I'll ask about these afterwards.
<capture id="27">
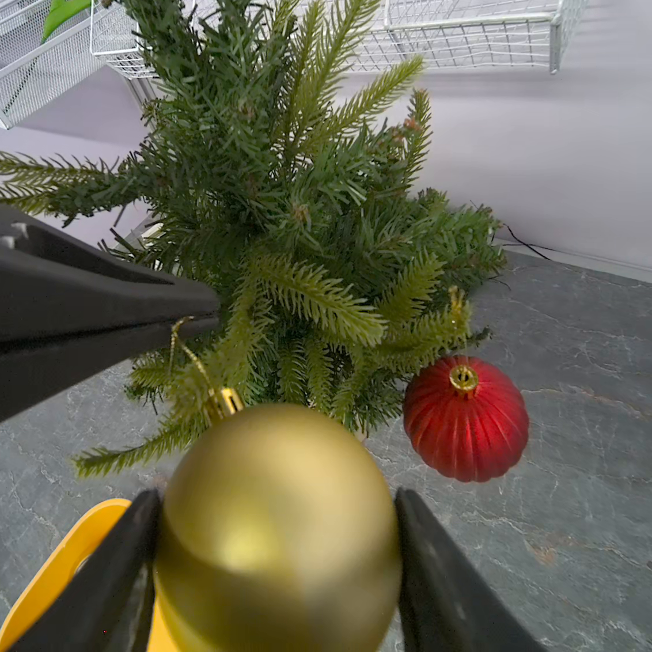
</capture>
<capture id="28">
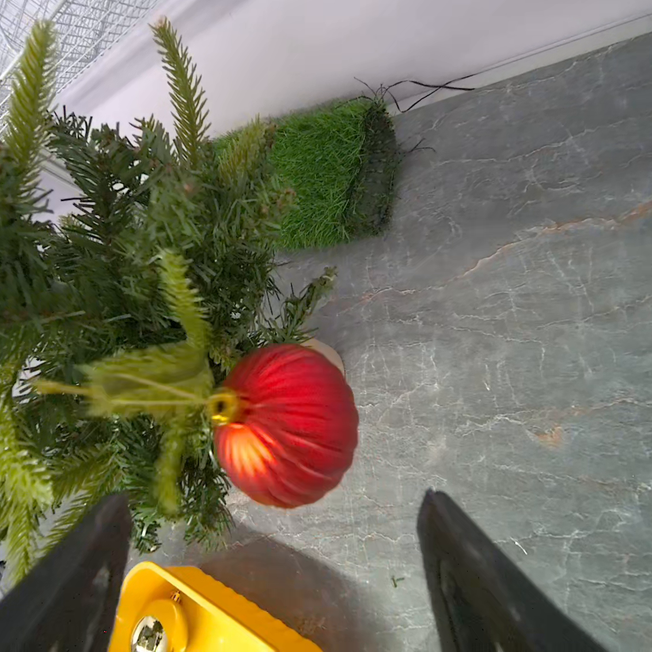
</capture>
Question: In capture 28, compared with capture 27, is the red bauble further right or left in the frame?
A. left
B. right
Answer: A

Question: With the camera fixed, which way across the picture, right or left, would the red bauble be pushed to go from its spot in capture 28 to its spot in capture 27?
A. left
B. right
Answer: B

